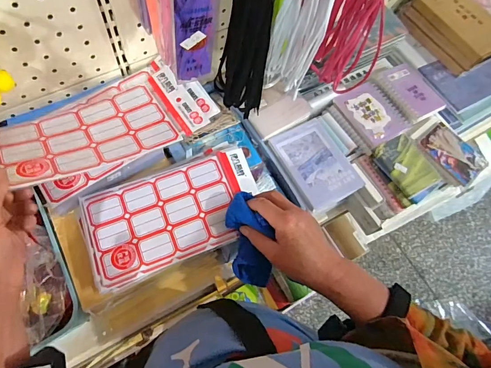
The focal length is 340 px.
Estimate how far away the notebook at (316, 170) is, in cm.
57.3
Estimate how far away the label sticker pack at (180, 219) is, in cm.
48.1
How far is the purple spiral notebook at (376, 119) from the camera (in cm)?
62.0
